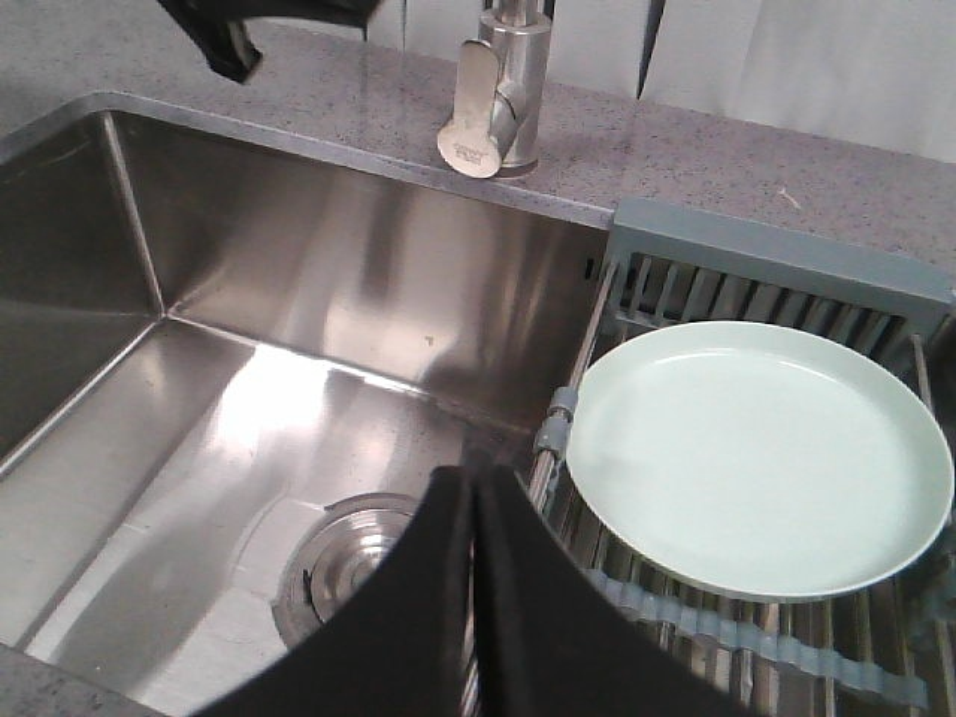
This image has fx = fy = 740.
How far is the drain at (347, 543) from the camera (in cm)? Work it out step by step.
Real size ≈ 12.0 cm
Endpoints: (280, 634), (386, 493)
Size in pixels = √((386 − 280)² + (634 − 493)²) = 176 px
Distance = focal length × real size ÷ size in pixels = 740 × 12.0 ÷ 176 = 50.5 cm
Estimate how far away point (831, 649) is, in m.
0.331
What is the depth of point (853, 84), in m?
0.542
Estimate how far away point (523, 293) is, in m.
0.533
